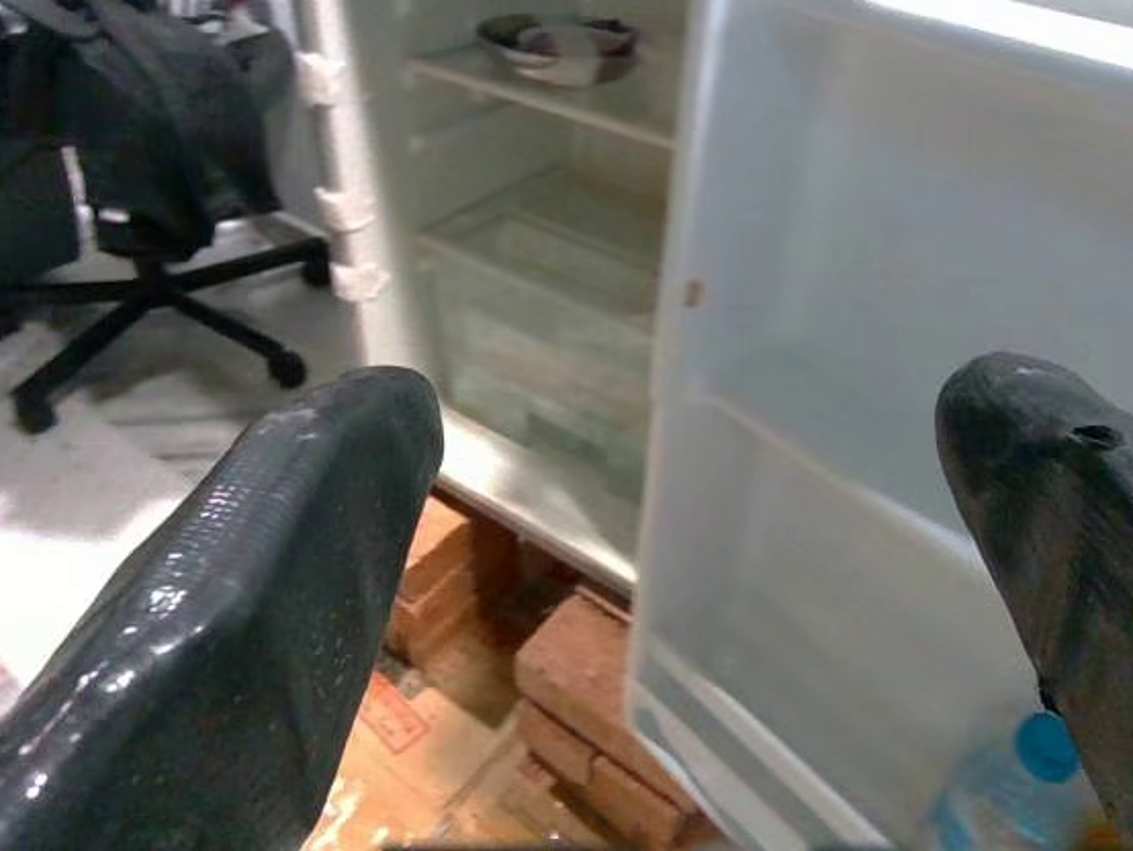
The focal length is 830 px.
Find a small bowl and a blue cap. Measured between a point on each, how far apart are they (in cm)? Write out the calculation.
Small bowl: pixel (565, 52), depth ≈ 71.4 cm
Blue cap: pixel (1033, 739), depth ≈ 42.5 cm
Offset across the image ≈ 53.6 cm
Depth offset = 71.4 − 42.5 = 28.9 cm
Total distance = √(offset across the image² + depth offset²) = √(53.6² + 28.9²) = 60.9 cm
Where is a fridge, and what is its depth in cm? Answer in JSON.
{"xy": [819, 242], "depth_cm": 42.9}
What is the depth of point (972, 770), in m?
0.463
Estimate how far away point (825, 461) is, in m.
0.407
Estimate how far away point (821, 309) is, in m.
0.443
